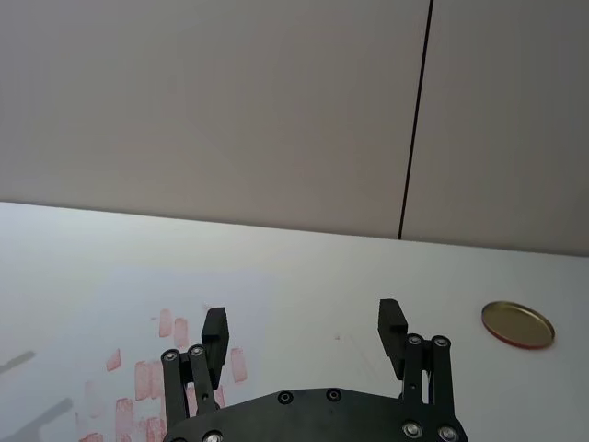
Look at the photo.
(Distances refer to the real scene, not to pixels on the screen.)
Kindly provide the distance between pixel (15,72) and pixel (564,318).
Around 0.845m.
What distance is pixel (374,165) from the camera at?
0.536m.
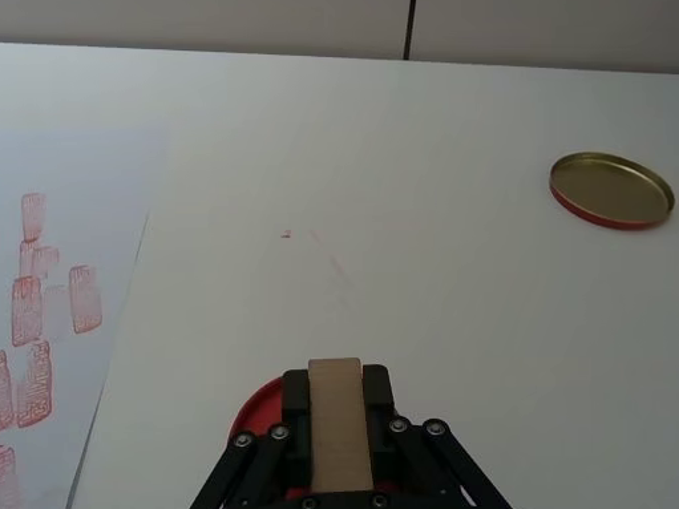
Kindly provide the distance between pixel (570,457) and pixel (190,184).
Around 0.241m.
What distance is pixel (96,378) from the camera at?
0.228m.
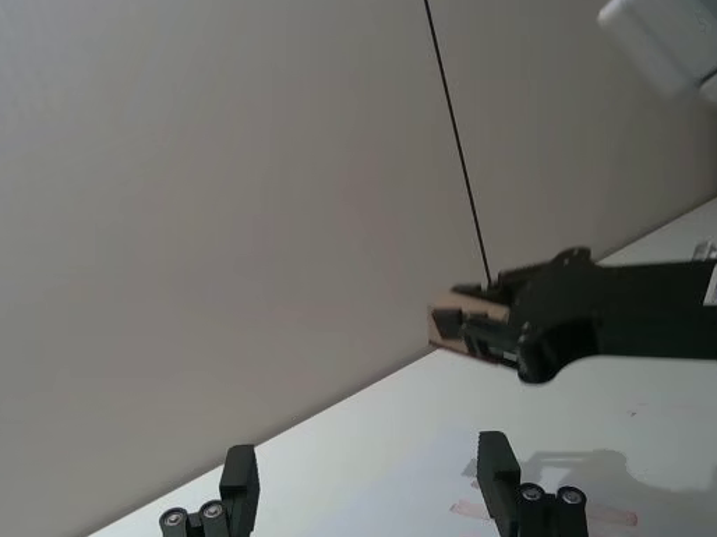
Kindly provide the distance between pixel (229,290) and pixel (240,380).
Around 0.087m.
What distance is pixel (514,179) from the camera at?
0.655m.
